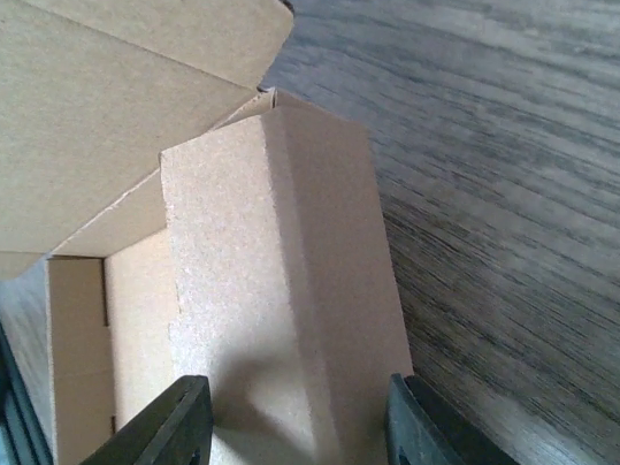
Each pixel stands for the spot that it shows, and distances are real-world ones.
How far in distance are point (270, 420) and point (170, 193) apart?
2.17 inches

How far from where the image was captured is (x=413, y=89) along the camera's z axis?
0.142 meters

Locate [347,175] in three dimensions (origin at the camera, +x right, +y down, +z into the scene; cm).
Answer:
(0.9, -1.3, 10.3)

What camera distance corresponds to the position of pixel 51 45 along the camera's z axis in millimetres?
72

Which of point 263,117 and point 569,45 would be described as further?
point 569,45

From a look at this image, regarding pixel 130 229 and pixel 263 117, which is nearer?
pixel 263 117

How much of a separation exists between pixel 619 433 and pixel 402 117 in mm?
99

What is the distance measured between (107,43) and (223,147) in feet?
0.097

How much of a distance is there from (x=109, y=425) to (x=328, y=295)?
19.3 cm

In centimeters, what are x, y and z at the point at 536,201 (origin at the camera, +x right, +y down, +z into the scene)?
(5.7, -0.8, 11.6)

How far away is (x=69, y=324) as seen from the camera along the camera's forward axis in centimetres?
22.3

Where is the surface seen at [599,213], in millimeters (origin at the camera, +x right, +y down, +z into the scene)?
(68, -4, 107)

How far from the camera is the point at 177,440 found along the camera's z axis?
70 mm

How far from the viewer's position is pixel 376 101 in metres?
0.150

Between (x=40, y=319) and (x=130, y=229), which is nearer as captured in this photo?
(x=130, y=229)

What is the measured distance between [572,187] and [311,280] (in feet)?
0.232

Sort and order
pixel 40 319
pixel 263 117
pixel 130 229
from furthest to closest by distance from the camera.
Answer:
pixel 40 319, pixel 130 229, pixel 263 117

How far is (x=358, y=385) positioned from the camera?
8.9 centimetres

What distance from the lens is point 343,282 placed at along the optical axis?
94 mm

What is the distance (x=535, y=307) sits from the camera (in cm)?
11.4

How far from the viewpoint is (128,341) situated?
22.0 centimetres

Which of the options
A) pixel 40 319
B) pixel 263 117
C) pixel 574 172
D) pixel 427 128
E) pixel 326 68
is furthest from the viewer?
pixel 40 319
